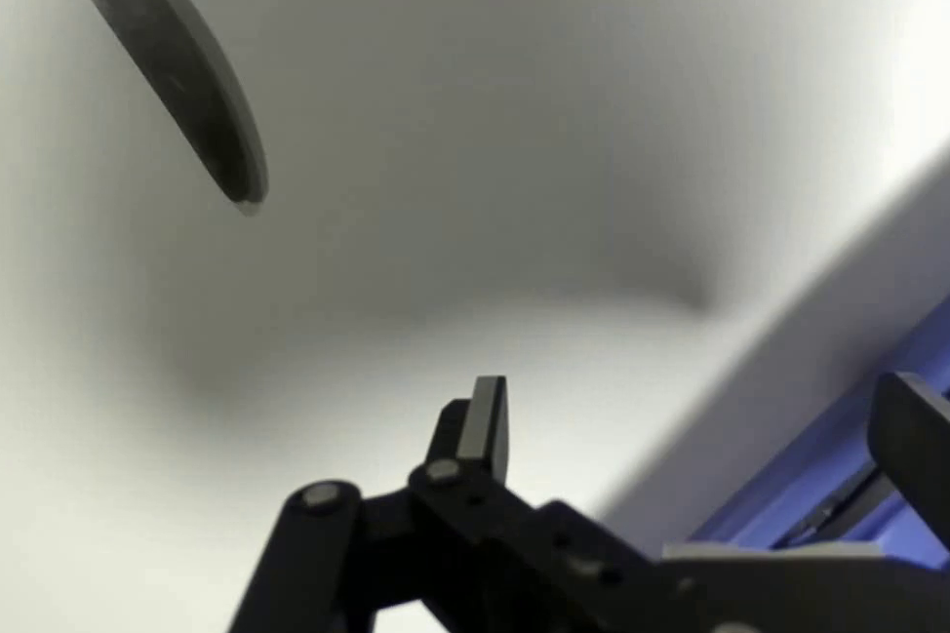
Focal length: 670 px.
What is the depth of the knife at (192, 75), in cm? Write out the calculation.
True span ≈ 2.5 cm
Edges: (160, 98), (224, 54)
Span in the image = √((224 − 160)² + (98 − 54)²) = 78 px
Depth = focal length × true span ÷ span in the image = 670 × 2.5 ÷ 78 = 21.5 cm
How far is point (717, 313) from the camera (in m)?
0.219
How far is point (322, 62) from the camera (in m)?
0.200
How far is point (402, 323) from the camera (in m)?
0.230
